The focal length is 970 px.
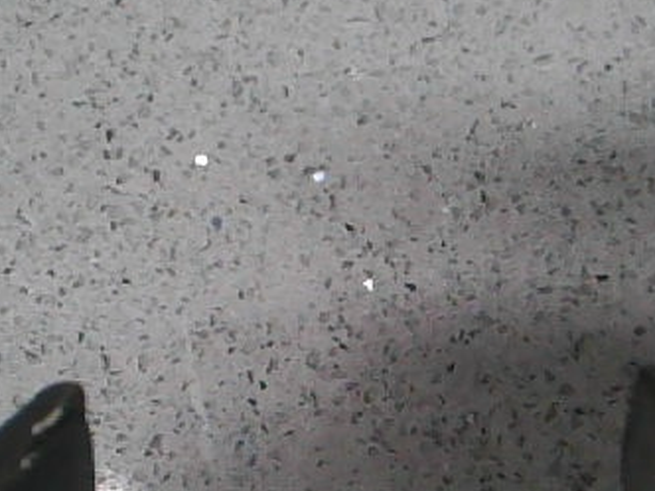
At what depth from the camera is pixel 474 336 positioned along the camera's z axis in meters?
0.226

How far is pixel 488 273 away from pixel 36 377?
106mm

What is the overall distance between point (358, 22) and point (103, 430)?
0.370 ft

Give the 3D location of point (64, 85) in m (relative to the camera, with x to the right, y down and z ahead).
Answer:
(-0.063, -0.039, 0.234)

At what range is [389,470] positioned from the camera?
0.222 m

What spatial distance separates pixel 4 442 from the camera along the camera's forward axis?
0.323ft

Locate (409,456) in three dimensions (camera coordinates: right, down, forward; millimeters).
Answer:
(19, 47, 222)

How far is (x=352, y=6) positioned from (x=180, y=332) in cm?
8.9

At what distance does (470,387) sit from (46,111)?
0.119m

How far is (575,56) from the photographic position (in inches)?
9.25

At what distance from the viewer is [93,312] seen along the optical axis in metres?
0.227

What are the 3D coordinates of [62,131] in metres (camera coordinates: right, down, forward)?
(-0.063, -0.027, 0.233)

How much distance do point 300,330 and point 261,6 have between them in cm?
8.0

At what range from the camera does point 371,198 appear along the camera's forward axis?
230 millimetres

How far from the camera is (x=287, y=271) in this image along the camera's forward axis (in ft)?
0.749

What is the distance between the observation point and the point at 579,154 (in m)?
0.232

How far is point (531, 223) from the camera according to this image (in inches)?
9.03

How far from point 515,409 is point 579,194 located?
2.08 inches
